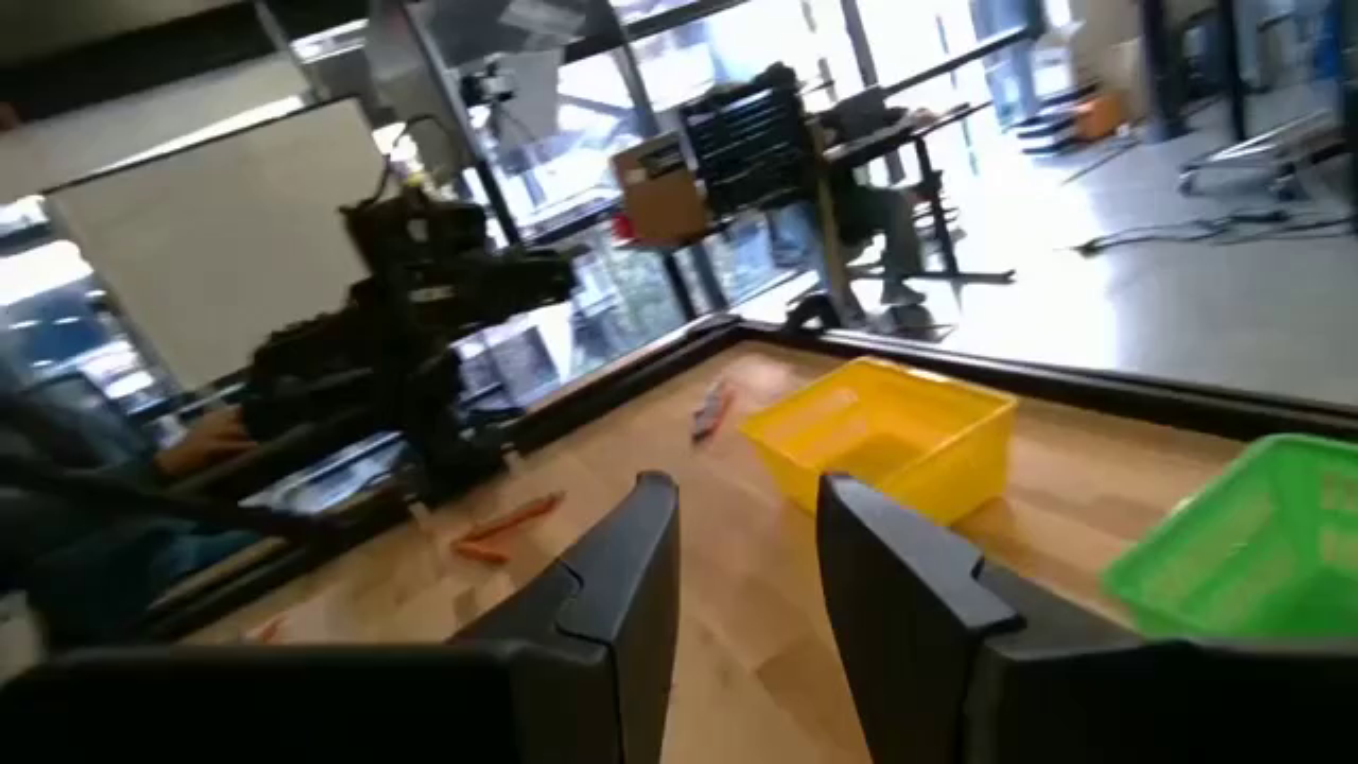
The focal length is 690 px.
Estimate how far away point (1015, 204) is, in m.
4.040
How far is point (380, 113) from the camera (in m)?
2.967
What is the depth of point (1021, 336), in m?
2.529
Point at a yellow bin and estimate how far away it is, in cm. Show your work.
Pixel: (888, 423)
Endpoints: (741, 427), (1005, 449)
Apparent size = sqrt((1005 - 741)^2 + (449 - 427)^2) = 265 px
Real size ≈ 17.1 cm
Depth = focal length * real size / apparent size = 690 * 17.1 / 265 = 44.5 cm
